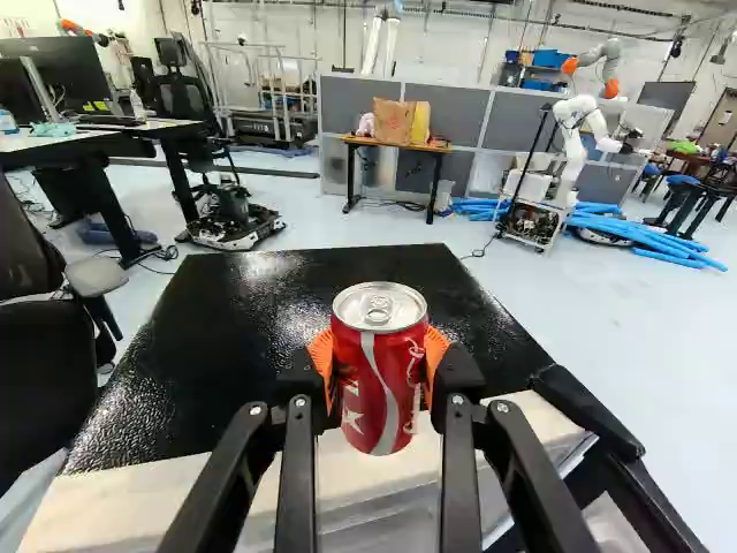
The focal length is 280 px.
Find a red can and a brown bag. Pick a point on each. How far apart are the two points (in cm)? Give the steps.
Red can: at (374, 398), depth ≈ 16.7 cm
Brown bag: at (393, 115), depth ≈ 214.6 cm
Gap in the image plane ≈ 142.8 cm
Depth gap = 214.6 − 16.7 = 197.9 cm
Distance = √(gap in the image plane² + depth gap²) = √(142.8² + 197.9²) = 244.0 cm
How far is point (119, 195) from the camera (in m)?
2.814
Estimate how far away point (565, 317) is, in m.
1.736
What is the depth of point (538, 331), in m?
1.613
